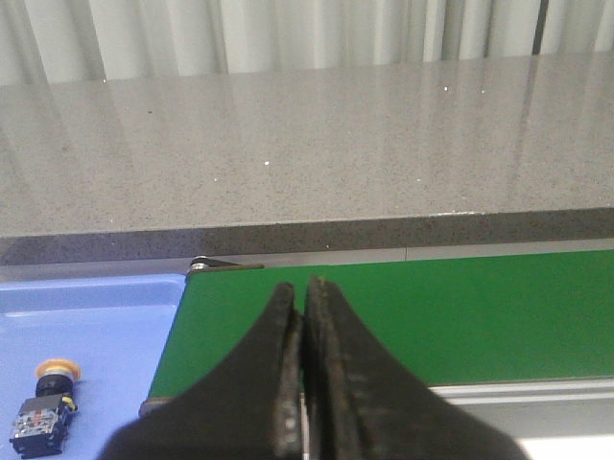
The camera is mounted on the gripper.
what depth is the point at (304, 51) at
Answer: The depth of the point at (304, 51) is 41.8 inches.
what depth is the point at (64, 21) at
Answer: The depth of the point at (64, 21) is 40.9 inches.
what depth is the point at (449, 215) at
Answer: The depth of the point at (449, 215) is 19.7 inches.
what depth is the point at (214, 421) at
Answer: The depth of the point at (214, 421) is 2.4 inches.
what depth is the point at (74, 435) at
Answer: The depth of the point at (74, 435) is 16.0 inches.
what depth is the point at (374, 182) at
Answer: The depth of the point at (374, 182) is 22.6 inches.
